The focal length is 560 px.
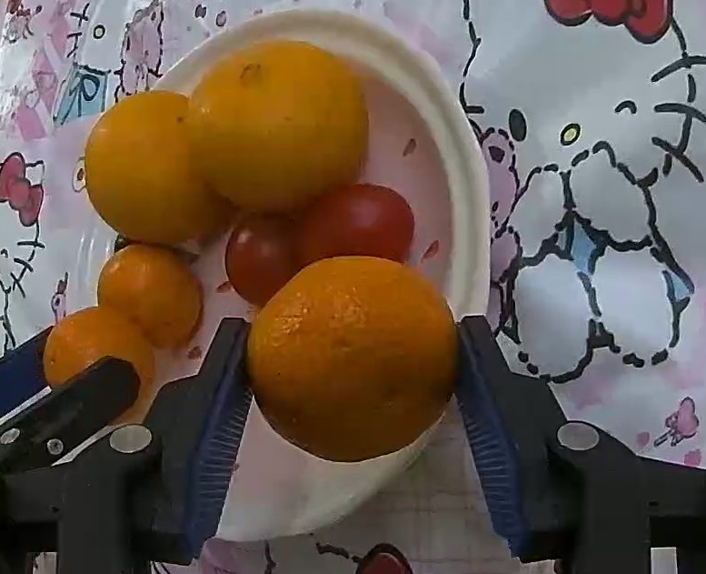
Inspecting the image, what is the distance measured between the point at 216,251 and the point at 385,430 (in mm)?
142

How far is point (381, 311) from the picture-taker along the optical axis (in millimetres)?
106

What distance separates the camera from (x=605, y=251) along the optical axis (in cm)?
14.2

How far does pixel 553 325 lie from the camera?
14.5cm

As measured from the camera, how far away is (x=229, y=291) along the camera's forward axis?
22.4 cm

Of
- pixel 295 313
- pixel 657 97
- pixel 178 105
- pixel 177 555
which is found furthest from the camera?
pixel 178 105

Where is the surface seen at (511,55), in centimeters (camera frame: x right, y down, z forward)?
(5.0, -7.1, 16.0)

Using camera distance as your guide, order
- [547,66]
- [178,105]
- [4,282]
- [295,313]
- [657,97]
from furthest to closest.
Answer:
[4,282] > [178,105] > [547,66] > [657,97] > [295,313]

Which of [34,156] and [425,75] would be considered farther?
[34,156]

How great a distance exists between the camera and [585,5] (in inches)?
5.61

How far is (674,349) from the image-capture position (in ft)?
0.422

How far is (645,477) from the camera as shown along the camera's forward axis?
0.075 m

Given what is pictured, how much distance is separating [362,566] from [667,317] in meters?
0.126

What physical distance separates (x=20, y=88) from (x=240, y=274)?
0.247 metres

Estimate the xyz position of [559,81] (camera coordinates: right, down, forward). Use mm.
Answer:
(61, -58, 149)

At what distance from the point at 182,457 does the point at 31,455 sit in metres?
0.087

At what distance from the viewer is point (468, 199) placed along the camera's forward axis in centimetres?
15.2

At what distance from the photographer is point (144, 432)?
0.269 feet

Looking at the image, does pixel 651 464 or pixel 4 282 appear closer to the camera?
pixel 651 464

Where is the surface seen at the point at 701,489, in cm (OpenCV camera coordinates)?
(5.3, 3.4, 7.1)

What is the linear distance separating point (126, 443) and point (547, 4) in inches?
6.42

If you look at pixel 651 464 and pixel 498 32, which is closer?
pixel 651 464

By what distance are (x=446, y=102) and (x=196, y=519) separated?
132 mm
